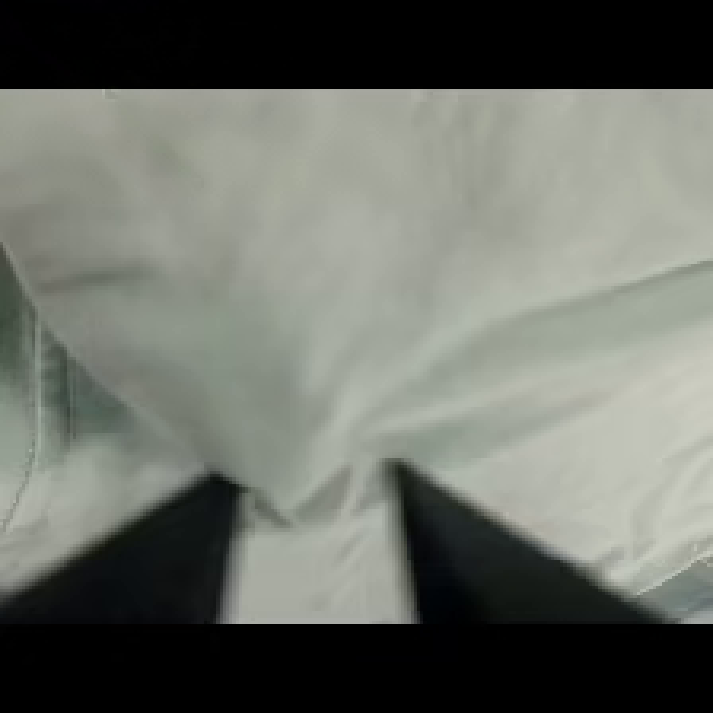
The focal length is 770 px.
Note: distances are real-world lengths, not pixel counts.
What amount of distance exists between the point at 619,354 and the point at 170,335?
0.177 metres

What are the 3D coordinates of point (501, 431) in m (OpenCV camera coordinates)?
(0.060, 0.022, 0.270)

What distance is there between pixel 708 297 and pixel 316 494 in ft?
0.558

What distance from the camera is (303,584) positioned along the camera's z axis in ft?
0.856

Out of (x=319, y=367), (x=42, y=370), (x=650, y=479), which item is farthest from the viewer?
(x=650, y=479)

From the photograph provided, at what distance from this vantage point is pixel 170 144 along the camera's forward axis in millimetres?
149

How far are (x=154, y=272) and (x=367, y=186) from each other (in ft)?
0.176

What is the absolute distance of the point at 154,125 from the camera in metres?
0.145

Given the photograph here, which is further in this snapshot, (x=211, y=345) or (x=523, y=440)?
(x=523, y=440)

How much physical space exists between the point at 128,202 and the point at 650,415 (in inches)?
9.87

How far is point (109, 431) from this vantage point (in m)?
0.183

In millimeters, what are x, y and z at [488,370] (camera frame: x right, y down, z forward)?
(50, 1, 245)

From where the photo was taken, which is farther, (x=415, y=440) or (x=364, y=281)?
(x=415, y=440)

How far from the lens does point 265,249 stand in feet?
0.571

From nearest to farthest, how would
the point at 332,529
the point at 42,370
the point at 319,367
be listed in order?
the point at 42,370, the point at 319,367, the point at 332,529

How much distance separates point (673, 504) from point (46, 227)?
351mm

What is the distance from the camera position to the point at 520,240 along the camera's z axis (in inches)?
8.52

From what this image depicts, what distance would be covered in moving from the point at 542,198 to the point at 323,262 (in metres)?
0.070

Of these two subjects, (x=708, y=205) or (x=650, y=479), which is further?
(x=650, y=479)

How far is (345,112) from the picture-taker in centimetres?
16.5

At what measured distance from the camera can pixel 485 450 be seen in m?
0.272

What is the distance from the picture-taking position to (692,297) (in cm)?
28.4

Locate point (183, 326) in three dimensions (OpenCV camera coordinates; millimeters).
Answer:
(-34, -10, 175)
